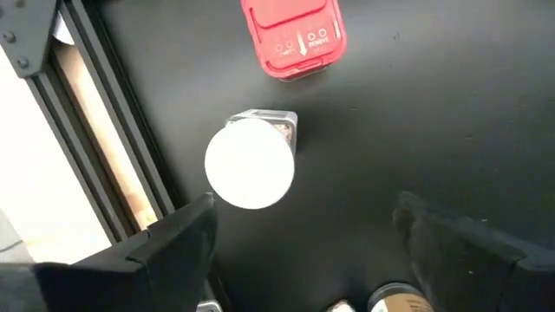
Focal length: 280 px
Between the red box @ (293, 39) and the spot at pixel (375, 142), the one that comes first in depth is the red box @ (293, 39).
The camera sees the spot at pixel (94, 64) at a depth of 23.3 centimetres.
Looking through the camera, the white lid @ (250, 163) is about 14.2 centimetres away.
The z-distance from the camera to the spot at pixel (531, 148) is 24.2 centimetres.
The z-distance from the camera to the spot at pixel (349, 256) is 27.7 centimetres.
Out of the spot at pixel (439, 169) and the spot at pixel (6, 240), the one further from the camera is the spot at pixel (6, 240).
The spot at pixel (350, 49) sits 23.6 centimetres from the camera.
The spot at pixel (531, 148) lies at a distance from the white lid @ (250, 163) of about 25.5 centimetres.
